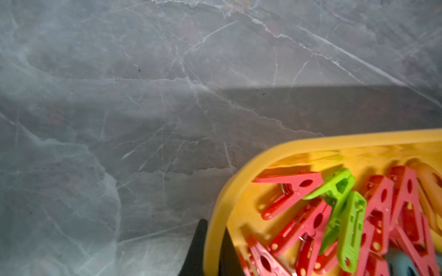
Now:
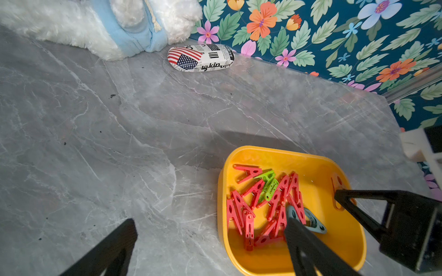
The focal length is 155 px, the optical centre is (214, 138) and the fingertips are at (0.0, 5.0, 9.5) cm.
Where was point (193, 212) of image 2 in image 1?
[163, 272]
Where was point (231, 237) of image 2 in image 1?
out of view
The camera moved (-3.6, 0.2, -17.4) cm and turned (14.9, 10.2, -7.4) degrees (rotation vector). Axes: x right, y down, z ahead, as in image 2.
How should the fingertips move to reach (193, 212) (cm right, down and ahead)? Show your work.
Match in image 1: (163, 272)
Lens distortion: small
Without the rotation = (163, 272) rotated by (-14.9, -10.2, 7.4) degrees = (74, 375)
Shift in y = 375 - 212 = 163 px
Pixels from centre = 375 - 138 = 237 px
Depth = (focal length * move down - pixels from centre * move ahead) / shift = (155 * 0.2 - 237 * (-17.4)) / 163 = (31 - (-4123.8)) / 163 = 4154.8 / 163 = 25.5 cm
Right of the camera: about -3.4 cm
Down from the camera: about 11.5 cm
Offset = (right, down, depth) - fingertips = (-3.4, 11.5, 25.5) - (0.0, 5.0, 9.5) = (-3.4, 6.5, 16.0) cm
Is that point where the fingertips would close? no
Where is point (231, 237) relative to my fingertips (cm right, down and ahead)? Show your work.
Match in image 1: out of view, so can't triangulate
Estimated depth: about 25.0 cm
Right of the camera: about 2.7 cm
Down from the camera: about 15.1 cm
Offset = (right, down, depth) - fingertips = (2.7, 15.1, 25.0) - (0.0, 5.0, 9.5) = (2.7, 10.1, 15.5) cm
Is that point where the fingertips would close? no
